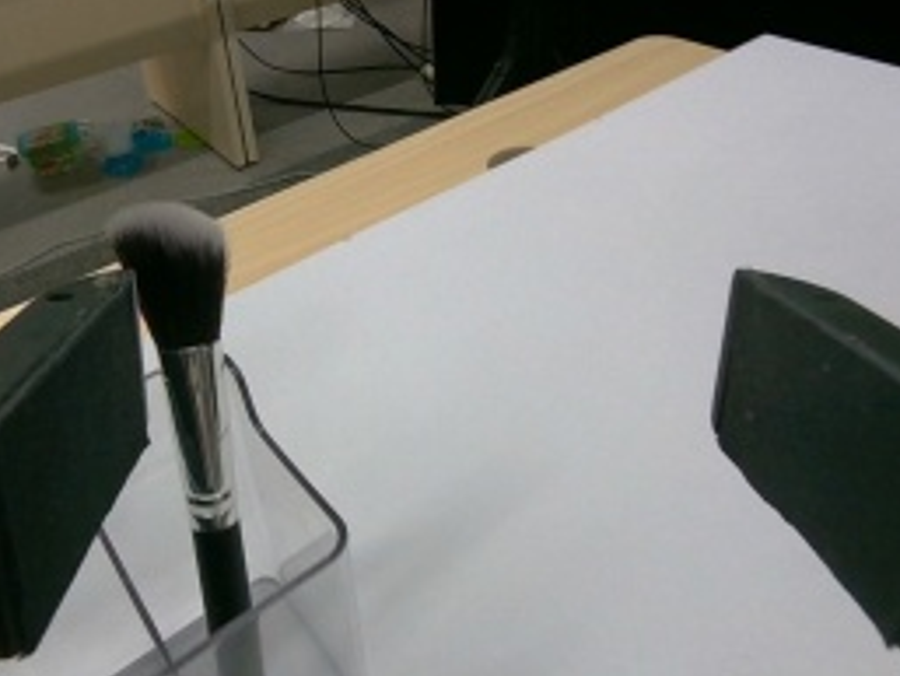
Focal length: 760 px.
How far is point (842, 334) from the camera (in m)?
0.077
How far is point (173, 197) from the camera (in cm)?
176.0
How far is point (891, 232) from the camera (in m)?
0.372
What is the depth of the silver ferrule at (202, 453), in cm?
18.4
